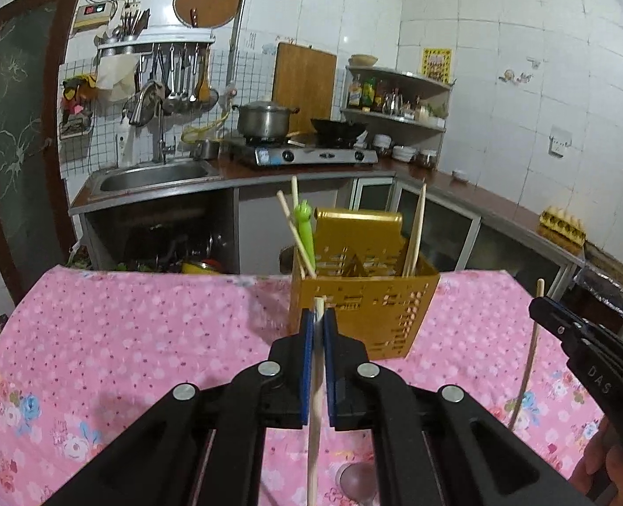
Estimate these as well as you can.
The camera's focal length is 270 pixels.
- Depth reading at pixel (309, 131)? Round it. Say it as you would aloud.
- sixty-three inches
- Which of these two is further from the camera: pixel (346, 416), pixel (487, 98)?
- pixel (487, 98)
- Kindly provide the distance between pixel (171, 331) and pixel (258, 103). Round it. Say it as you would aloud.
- forty-three inches
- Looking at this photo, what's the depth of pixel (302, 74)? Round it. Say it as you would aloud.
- fifty-five inches
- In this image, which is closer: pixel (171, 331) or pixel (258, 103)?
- pixel (171, 331)
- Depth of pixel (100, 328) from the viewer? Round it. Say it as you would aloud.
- eleven inches
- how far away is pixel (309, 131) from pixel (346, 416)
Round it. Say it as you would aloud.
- sixty-nine inches
